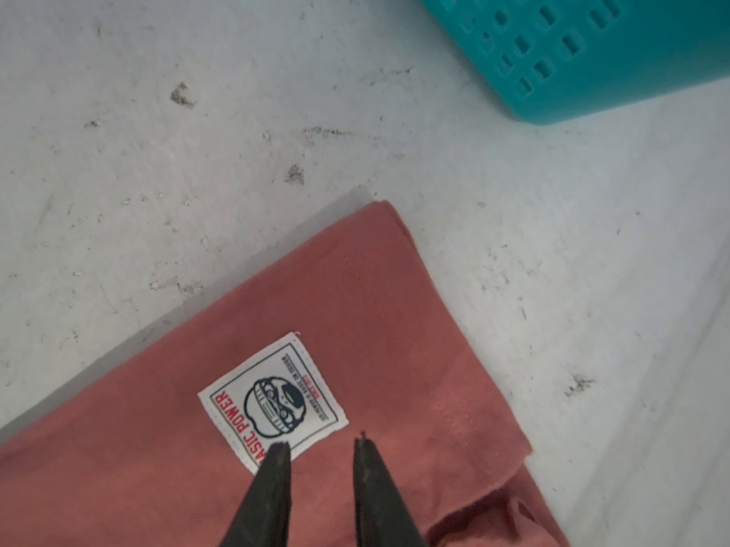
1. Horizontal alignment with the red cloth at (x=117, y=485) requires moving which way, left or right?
Left, no doubt.
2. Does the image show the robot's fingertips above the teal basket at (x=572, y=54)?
No.
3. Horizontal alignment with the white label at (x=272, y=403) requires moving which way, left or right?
Left, no doubt.
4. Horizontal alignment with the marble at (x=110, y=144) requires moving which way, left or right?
Left, no doubt.
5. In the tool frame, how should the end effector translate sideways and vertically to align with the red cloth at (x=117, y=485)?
The in-plane displacement from the gripper axis to the red cloth at (x=117, y=485) amounts to 7.9 cm to the left and 3.5 cm down.
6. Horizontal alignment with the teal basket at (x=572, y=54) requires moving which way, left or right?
Right, no doubt.
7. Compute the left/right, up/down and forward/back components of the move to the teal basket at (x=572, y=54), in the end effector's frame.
Move 7.7 cm to the right, 10.0 cm up and 5.6 cm forward.
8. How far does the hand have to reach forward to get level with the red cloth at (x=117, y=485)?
The red cloth at (x=117, y=485) is 1.6 cm ahead.
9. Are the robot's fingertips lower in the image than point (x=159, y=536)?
No.
